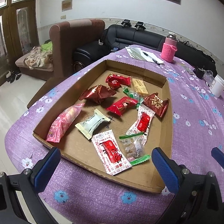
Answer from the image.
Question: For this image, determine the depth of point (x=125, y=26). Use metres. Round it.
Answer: Approx. 1.26 metres.

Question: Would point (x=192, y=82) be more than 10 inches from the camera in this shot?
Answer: Yes.

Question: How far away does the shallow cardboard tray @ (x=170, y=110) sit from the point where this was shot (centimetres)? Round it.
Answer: Approx. 20 centimetres.

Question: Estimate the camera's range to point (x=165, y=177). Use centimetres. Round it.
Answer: Approx. 7 centimetres.

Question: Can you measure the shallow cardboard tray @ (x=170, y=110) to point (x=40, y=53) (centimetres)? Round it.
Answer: Approx. 218 centimetres.

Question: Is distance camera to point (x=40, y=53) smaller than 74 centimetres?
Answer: No.

